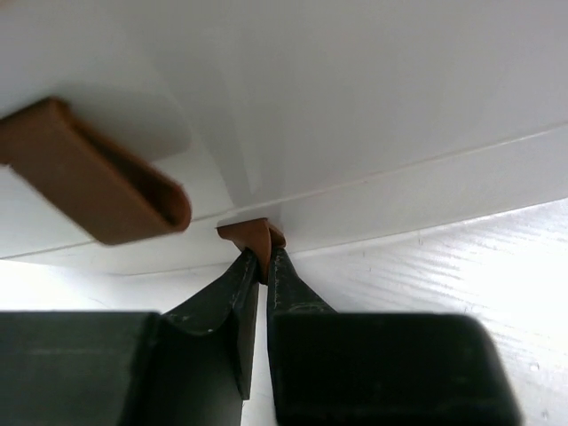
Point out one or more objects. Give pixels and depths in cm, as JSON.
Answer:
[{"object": "small rounded brown handle", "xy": [251, 232], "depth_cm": 12.3}]

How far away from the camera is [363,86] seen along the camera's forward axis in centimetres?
6.1

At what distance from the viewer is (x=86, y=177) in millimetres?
62

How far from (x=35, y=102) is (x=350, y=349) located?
0.06 metres

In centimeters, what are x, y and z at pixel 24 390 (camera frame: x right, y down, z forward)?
(-2.2, 1.5, 2.9)

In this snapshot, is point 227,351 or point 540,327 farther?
point 540,327

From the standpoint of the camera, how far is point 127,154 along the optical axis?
6.4cm

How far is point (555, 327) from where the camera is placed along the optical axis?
130mm

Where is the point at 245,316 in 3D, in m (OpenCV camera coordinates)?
(-0.008, 0.026, 0.090)

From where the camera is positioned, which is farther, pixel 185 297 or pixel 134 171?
pixel 185 297

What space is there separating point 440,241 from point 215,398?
0.12 meters

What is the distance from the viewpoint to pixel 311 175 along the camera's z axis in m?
0.09

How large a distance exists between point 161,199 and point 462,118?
2.58 inches

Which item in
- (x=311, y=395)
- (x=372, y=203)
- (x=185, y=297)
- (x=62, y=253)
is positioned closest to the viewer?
(x=311, y=395)

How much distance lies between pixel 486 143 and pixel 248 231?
7.6 centimetres

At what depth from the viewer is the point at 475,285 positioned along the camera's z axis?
143mm

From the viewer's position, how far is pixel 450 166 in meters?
0.09

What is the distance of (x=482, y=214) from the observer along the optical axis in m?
0.14
